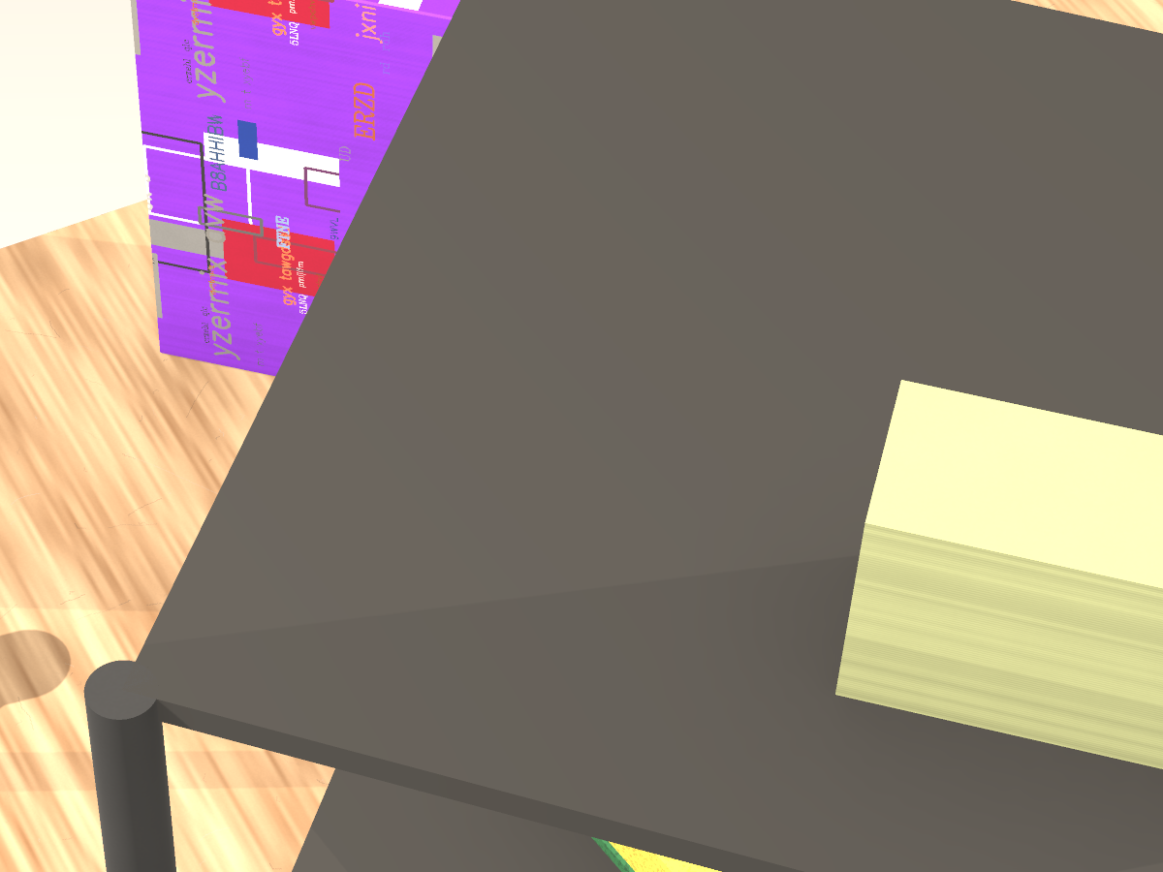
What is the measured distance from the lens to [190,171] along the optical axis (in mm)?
1195

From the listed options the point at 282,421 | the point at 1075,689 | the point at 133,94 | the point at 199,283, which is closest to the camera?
the point at 1075,689

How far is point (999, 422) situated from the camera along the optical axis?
2.114ft

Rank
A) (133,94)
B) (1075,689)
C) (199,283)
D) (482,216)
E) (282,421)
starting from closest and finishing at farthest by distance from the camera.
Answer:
(1075,689)
(282,421)
(482,216)
(199,283)
(133,94)

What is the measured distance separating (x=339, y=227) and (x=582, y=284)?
0.464 meters

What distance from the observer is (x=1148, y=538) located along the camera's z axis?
0.625 meters

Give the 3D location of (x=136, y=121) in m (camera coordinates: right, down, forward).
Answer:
(-0.381, -0.269, 2.666)

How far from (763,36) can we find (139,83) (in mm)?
417

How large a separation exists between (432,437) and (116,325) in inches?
23.58

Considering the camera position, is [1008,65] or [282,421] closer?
[282,421]

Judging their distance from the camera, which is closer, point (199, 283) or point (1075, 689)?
point (1075, 689)

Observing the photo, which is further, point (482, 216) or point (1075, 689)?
point (482, 216)

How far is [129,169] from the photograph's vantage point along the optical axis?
2.627m

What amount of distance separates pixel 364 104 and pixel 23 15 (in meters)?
1.674

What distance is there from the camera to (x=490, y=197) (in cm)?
76.5

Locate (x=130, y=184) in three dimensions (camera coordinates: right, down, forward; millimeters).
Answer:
(-379, -211, 2614)

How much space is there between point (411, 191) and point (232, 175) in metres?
0.438

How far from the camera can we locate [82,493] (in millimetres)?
1226

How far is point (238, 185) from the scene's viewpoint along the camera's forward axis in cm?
119.4

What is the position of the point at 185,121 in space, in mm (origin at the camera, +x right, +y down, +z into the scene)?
(-149, -119, 1176)

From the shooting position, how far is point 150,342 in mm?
1282

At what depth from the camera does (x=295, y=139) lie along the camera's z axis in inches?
46.02

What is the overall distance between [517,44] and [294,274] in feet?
1.423
